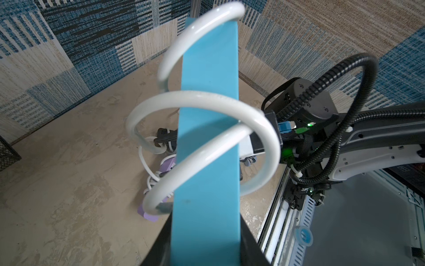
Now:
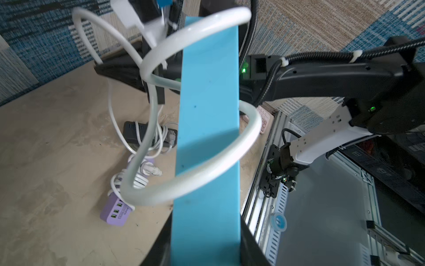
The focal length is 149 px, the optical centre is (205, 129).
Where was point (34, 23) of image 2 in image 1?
[91, 46]
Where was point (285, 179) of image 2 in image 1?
[312, 192]
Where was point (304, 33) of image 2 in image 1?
[337, 41]
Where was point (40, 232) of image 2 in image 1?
[91, 219]
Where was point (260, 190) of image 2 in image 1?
[284, 201]
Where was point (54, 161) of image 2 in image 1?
[102, 160]
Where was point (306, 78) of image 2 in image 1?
moved
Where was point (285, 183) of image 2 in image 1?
[312, 196]
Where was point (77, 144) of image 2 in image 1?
[119, 146]
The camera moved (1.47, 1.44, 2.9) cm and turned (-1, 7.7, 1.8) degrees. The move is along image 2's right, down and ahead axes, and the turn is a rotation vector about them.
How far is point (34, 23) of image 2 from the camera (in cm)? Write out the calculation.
Same point in image 1: (91, 46)
Lens distortion: small, but non-square pixels can throw off triangulation
Depth by eye: about 36.7 cm
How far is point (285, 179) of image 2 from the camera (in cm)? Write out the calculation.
Same point in image 1: (312, 192)
Lens distortion: small
With the camera's turn undone = (312, 192) rotated by (1, -7.7, -1.8) degrees = (285, 181)
Parallax in y = 181 - 179 = 2 px, too small to triangulate
Depth by eye: about 56.5 cm
